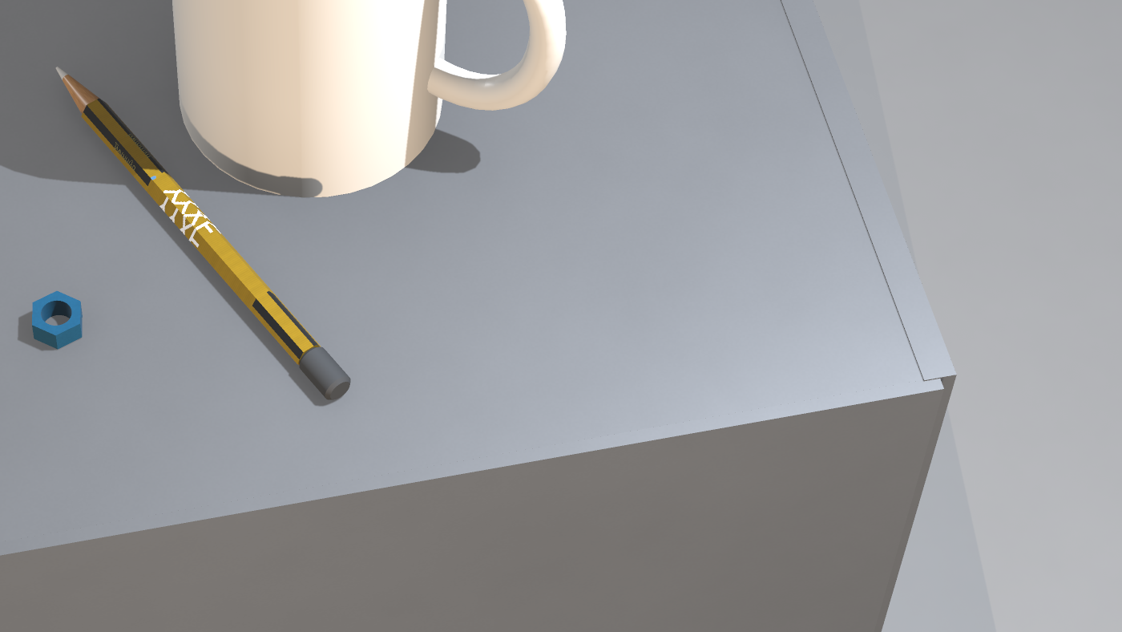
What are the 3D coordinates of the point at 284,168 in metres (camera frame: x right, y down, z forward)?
(-0.077, -0.041, 0.833)

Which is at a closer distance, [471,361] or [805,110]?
[471,361]

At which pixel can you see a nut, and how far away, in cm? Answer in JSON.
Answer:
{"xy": [54, 308], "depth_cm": 81.2}

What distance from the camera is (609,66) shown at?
34.54 inches

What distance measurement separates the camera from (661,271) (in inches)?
32.88

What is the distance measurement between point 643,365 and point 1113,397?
1.36 meters

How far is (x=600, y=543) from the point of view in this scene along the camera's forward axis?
841 millimetres

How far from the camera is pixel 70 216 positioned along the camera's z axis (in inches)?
32.85

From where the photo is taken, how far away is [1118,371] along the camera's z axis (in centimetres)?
213.6

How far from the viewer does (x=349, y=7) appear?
781 millimetres

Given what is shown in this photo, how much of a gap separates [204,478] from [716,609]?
179mm

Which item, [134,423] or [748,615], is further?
[748,615]

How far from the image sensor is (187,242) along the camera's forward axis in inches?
32.74

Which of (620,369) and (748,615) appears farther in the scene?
(748,615)

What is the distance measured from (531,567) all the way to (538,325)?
2.80 inches

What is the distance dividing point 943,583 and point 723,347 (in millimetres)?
1236

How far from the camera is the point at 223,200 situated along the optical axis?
84.1cm

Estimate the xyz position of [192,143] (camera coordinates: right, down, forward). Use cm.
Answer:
(-10.5, -4.9, 85.2)
